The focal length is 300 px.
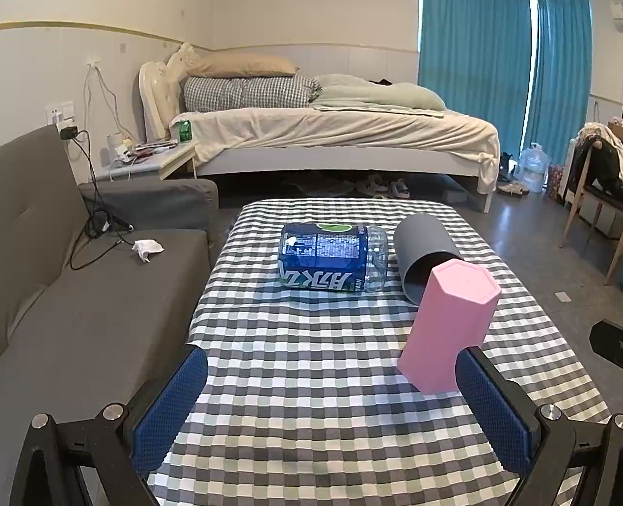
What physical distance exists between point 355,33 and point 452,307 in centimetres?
321.9

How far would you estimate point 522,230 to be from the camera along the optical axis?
62.35 inches

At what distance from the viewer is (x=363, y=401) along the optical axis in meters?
0.21

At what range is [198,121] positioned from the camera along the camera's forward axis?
4.869 feet

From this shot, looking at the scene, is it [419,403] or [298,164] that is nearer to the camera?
[419,403]

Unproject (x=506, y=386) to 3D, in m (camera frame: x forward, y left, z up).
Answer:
(0.071, -0.059, -0.040)

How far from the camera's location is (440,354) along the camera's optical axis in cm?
19.3

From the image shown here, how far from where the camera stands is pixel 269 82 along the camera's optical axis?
1598 mm

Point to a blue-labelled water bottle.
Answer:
[333, 264]

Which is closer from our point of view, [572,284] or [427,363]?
[427,363]

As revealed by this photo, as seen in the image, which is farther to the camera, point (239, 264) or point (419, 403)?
point (239, 264)

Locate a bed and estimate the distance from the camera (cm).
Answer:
(342, 132), 154.5 cm

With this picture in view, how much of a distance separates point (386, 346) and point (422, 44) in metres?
3.39

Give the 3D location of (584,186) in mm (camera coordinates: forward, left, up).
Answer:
(1177, -1562, 407)

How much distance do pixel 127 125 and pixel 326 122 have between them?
1.09m

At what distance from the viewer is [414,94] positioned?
190.9cm

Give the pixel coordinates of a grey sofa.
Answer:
(48,309)

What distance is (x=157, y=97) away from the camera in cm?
138.6

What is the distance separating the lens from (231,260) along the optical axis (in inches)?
14.91

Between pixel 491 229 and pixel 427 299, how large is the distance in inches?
67.67
